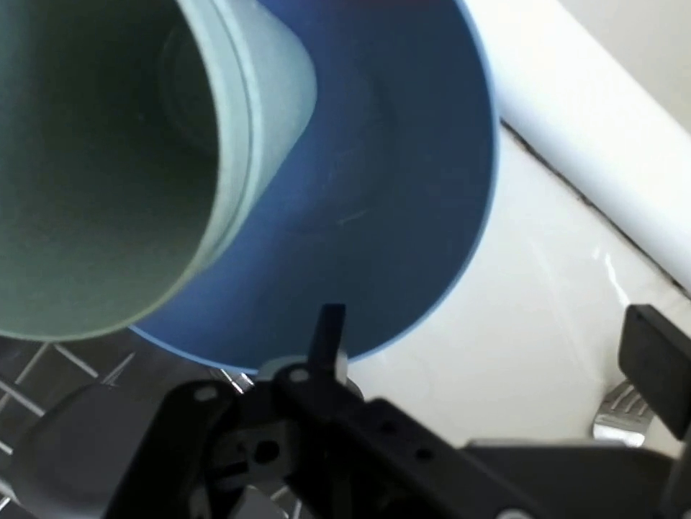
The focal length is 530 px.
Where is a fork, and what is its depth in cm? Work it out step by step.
Pixel: (624, 410)
Edge pixels: (600, 405), (649, 425)
Apparent span = sqrt((649 - 600)**2 + (425 - 405)**2) = 53 px
True span ~ 2.6 cm
Depth = focal length * true span / apparent span = 530 * 2.6 / 53 = 26.0 cm
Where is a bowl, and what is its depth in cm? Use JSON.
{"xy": [397, 217], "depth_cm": 22.4}
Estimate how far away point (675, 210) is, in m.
0.220
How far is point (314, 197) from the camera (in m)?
0.246
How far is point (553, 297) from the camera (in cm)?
25.0
